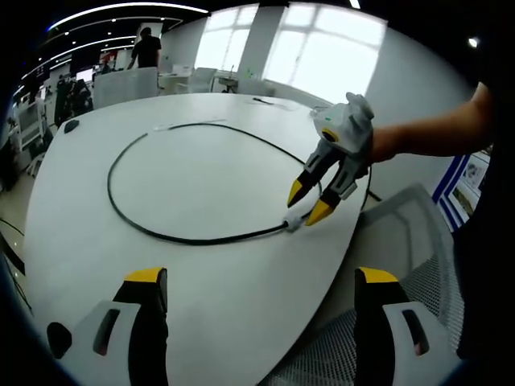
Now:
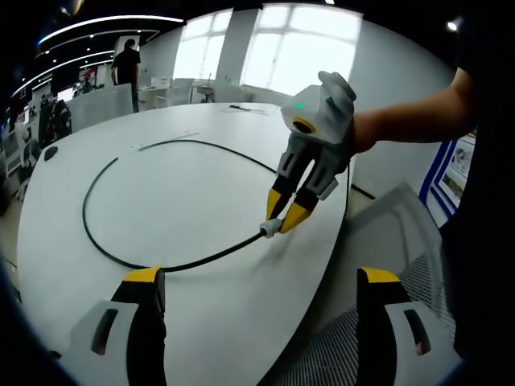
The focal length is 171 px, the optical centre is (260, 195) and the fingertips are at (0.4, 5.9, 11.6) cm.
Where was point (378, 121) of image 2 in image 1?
[398, 135]
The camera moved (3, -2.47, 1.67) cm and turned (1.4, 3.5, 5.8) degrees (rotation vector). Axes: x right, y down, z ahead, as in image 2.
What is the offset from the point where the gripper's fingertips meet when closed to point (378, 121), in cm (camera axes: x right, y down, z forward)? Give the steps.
Same point in image 1: (398, 135)
Lens distortion: too large to triangulate
Depth by eye ≈ 18.4 cm
Right of the camera ≈ 16.9 cm
Down from the camera ≈ -10.5 cm
From the fingertips = (right, down, depth) - fingertips = (16.9, -10.5, 18.4) - (0.4, 5.9, 11.6) = (16.5, -16.4, 6.8) cm
Would the fingertips close on that exact spot? no
